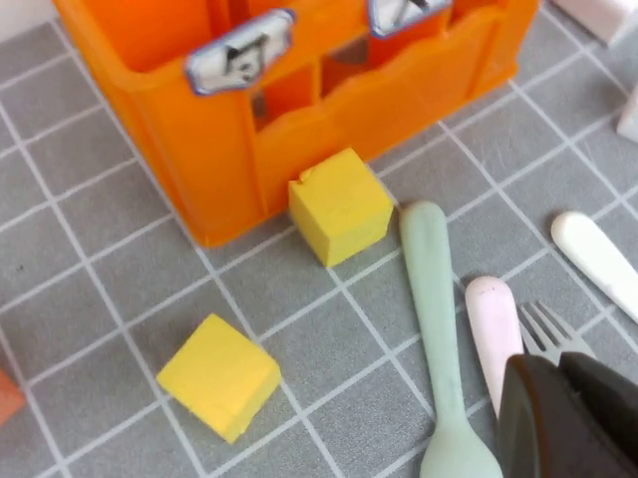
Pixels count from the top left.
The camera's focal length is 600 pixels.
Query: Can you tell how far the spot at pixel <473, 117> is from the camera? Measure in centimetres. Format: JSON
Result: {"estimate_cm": 33.5}
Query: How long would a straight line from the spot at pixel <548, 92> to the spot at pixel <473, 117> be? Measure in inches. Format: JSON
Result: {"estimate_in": 1.9}
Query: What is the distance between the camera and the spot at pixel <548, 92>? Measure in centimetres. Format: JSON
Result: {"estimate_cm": 34.2}
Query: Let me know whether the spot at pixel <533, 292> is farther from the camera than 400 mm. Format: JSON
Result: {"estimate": false}
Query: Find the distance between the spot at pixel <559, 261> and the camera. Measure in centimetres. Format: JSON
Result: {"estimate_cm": 30.0}
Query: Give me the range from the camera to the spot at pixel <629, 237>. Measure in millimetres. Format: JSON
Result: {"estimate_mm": 306}
